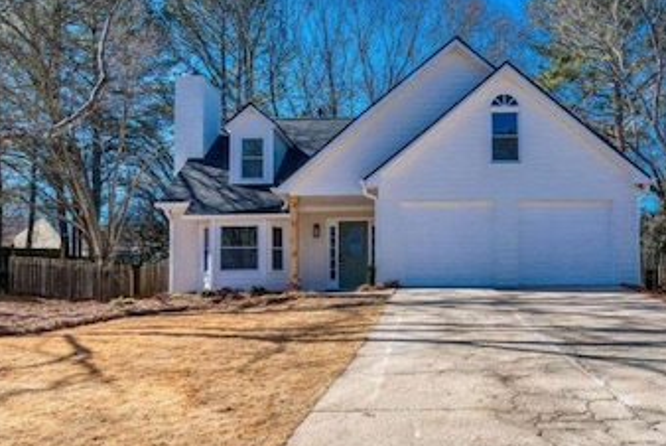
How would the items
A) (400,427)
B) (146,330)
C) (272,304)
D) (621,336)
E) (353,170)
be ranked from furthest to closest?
(353,170), (272,304), (146,330), (621,336), (400,427)

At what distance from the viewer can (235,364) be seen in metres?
6.49

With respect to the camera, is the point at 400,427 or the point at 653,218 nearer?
the point at 400,427

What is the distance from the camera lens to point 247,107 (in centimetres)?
1882

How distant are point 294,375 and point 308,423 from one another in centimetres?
164

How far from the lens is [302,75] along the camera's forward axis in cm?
2976

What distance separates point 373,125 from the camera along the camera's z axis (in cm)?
1729

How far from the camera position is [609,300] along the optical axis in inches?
436

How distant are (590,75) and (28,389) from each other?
76.3ft

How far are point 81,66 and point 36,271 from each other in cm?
744

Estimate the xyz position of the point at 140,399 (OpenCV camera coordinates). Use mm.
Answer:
(-1503, 1414, 5090)

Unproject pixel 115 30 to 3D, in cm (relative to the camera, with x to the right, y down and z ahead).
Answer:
(-636, -565, 2057)

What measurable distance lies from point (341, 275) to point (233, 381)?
1215 cm

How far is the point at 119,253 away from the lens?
1159 inches

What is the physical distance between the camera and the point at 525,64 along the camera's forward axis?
27740mm

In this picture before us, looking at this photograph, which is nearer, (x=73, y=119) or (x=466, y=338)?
(x=466, y=338)

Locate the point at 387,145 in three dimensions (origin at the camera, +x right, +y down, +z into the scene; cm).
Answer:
(153, -208, 1719)

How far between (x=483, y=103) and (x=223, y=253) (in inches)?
326

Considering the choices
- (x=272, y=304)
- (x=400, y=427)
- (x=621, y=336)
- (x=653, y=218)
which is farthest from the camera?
(x=653, y=218)

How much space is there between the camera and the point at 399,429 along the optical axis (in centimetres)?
386

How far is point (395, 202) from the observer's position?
15416mm

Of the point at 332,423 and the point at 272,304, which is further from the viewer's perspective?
the point at 272,304

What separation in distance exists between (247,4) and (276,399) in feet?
82.7
